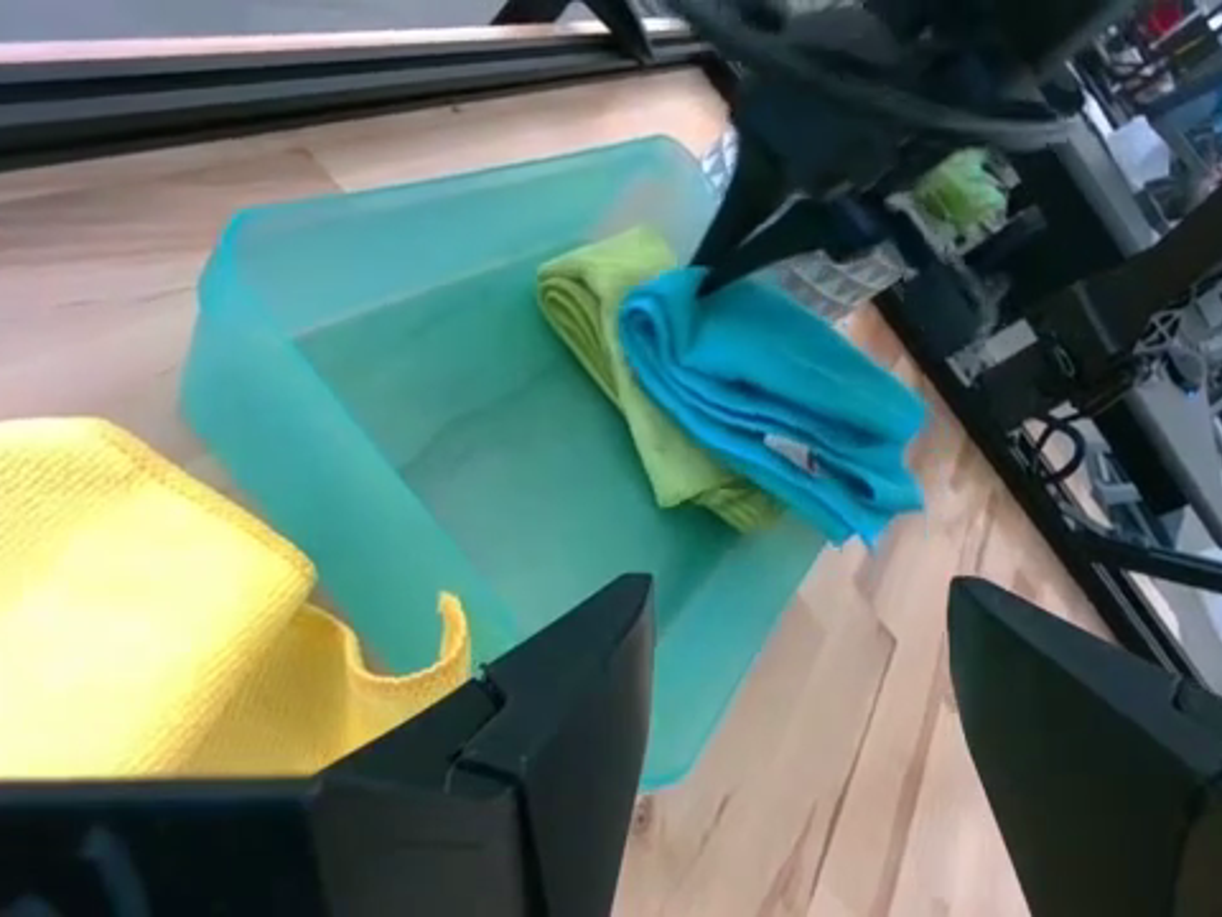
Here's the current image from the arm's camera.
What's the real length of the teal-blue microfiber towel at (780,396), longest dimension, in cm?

15.2 cm

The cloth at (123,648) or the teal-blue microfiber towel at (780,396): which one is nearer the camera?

the cloth

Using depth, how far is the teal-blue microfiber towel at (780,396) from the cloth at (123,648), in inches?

9.6 in

